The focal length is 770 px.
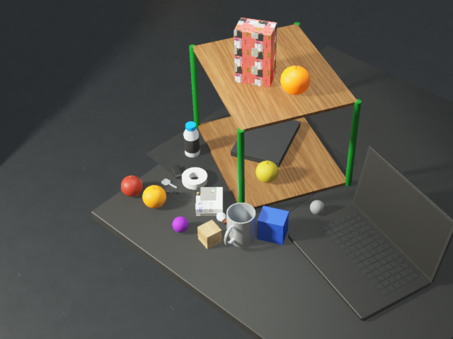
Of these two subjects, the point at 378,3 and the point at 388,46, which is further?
the point at 378,3

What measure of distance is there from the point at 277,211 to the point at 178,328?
81.3 centimetres

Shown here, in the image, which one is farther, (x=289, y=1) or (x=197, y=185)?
(x=289, y=1)

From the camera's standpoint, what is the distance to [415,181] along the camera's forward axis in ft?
7.158

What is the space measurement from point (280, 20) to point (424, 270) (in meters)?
2.375

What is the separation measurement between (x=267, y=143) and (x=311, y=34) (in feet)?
5.913

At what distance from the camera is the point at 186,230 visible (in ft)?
6.766

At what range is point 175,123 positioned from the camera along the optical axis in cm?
343.2

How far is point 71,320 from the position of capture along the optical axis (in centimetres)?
266.3

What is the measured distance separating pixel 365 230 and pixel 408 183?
0.680 ft

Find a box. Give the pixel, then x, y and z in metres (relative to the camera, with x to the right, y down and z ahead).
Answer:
(268, 143), at (0.124, -0.078, 2.270)

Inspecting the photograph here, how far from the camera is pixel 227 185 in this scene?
2.184 meters

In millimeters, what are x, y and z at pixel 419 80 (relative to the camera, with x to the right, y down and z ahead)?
(906, -417, 3626)

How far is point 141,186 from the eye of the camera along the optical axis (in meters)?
2.145

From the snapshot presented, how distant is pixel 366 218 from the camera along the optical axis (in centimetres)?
206.3

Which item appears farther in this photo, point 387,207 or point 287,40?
point 287,40

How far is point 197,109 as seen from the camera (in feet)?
7.613

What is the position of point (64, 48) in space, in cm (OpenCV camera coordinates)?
(-81.5, -61.2, 389.1)
